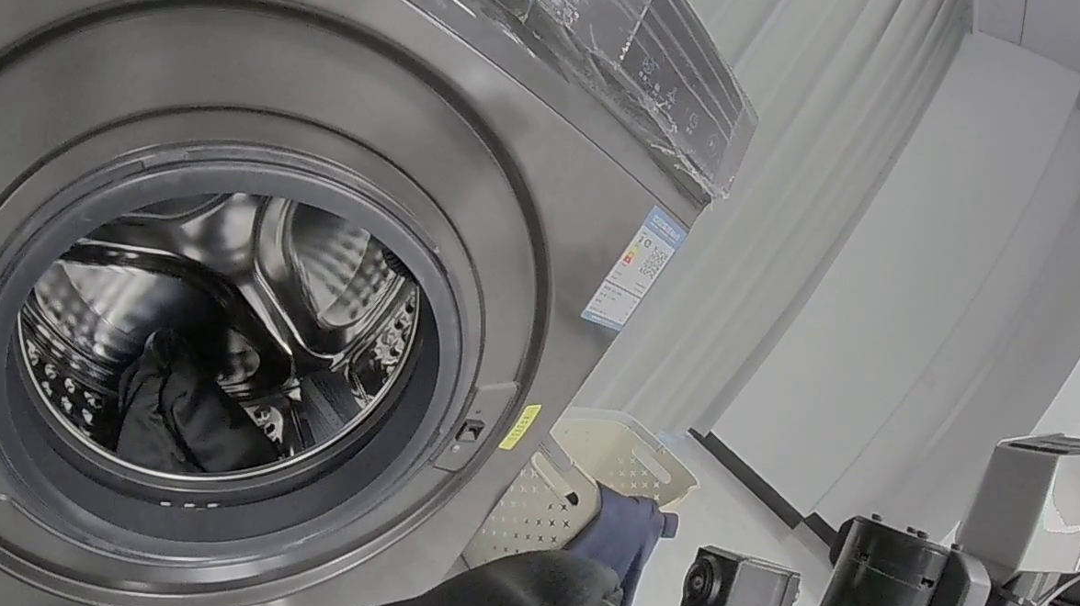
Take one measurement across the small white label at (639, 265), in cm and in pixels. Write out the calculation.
Physical size: about 11.1 cm
Opposite edges: (598, 324), (672, 219)
Size in pixels = sqrt((672 - 598)^2 + (324 - 219)^2) = 128 px
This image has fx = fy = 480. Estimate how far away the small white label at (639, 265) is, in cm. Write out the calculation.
Distance from the camera = focal length * physical size / size in pixels = 480 * 11.1 / 128 = 41.6 cm
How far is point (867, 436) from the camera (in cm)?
209.5
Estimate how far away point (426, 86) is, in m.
0.222
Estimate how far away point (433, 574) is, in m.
0.520
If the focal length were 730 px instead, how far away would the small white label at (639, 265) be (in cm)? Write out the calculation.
Distance from the camera = focal length * physical size / size in pixels = 730 * 11.1 / 128 = 63.3 cm
